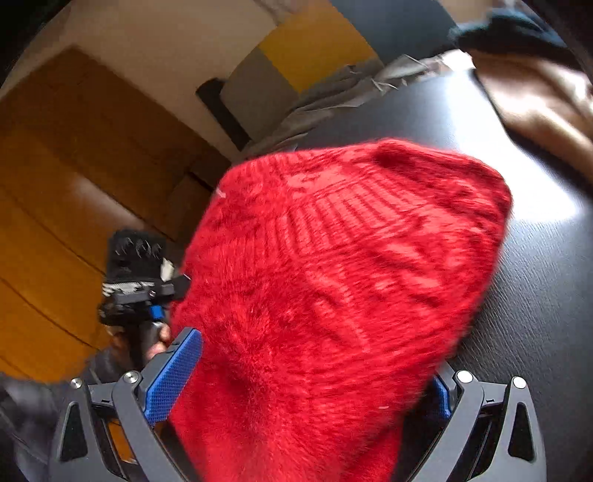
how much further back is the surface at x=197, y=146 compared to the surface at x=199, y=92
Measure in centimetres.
Approx. 38.7 cm
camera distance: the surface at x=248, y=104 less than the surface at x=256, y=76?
No
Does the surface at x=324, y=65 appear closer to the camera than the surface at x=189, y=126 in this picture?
Yes
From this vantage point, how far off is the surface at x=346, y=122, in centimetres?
Approx. 27.9 cm
